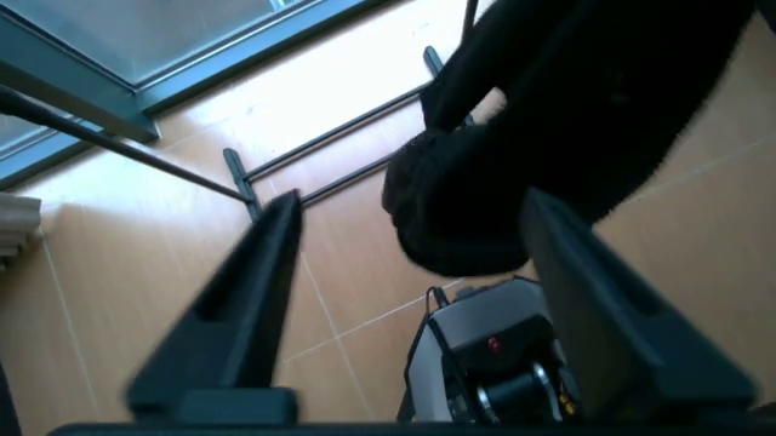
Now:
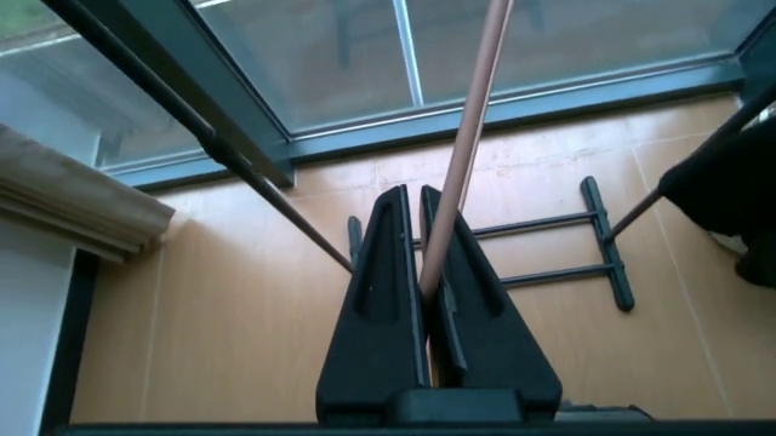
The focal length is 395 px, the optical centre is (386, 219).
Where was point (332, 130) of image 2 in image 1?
[178, 68]
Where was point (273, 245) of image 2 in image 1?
[160, 201]
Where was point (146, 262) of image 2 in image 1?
[31, 261]
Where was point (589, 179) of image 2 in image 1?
[429, 49]
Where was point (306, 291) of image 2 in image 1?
[208, 232]
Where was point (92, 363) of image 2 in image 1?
[16, 376]
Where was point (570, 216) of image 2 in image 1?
[421, 86]
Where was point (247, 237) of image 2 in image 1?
[131, 202]
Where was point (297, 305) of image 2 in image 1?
[205, 248]
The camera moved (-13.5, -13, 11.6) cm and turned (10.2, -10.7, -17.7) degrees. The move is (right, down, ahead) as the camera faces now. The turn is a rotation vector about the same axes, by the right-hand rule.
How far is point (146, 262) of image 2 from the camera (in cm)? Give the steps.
Match in image 1: (31, 261)
Lens distortion: too large to triangulate
Depth ≈ 184.6 cm
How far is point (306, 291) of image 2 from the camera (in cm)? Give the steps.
Match in image 1: (208, 232)
Lens distortion: small
With the camera's turn undone = (208, 232) rotated by (-10.2, 10.7, 17.7) degrees = (282, 258)
Parallax in y = 258 - 291 = -33 px
Pixels from centre = 258 - 219 = 39 px
Depth = (focal length * move down - pixels from centre * move ahead) / parallax = (395 * (-13) - 39 * 11.6) / (-33) = (-5135 - 452.4) / (-33) = -5587.4 / (-33) = 169.3 cm
